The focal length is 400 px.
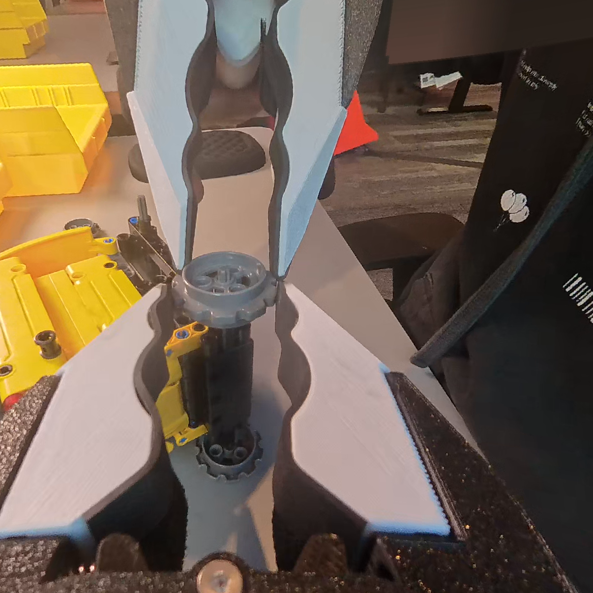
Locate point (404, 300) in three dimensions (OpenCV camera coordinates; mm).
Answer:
(91, 7, 375)

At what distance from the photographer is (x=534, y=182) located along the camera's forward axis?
23.6 centimetres

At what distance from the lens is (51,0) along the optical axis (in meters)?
2.569

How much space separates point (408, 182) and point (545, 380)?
219.8 cm

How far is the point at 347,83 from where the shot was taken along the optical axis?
0.506 ft

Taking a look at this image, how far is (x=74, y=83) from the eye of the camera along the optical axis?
1.848 ft

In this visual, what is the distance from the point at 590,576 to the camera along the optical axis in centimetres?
19.0

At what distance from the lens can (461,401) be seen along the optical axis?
0.879 feet

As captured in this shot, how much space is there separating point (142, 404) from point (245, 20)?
160mm

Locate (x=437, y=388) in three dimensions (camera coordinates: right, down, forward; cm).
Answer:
(9.1, 6.5, 28.3)

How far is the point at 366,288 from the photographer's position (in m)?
0.364

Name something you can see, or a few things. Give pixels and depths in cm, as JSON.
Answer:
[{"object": "black-and-yellow brick axle assembly", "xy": [209, 376], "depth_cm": 16.3}, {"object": "grey toothed wheel", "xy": [225, 289], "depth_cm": 14.1}]

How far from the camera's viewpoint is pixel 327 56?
0.502 feet

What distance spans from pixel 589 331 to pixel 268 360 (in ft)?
0.577
